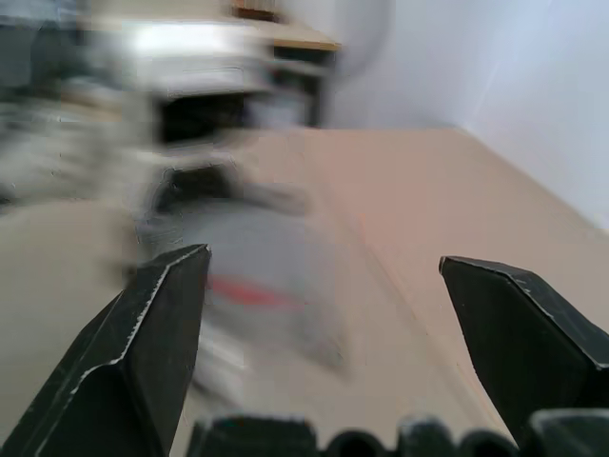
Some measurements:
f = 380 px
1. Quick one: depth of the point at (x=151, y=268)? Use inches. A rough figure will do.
3
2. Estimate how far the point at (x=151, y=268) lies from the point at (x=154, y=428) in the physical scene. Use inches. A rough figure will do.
1
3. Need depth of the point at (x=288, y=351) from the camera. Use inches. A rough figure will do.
13
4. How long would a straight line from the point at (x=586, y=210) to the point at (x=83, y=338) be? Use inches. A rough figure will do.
29
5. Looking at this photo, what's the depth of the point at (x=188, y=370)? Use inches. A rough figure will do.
3
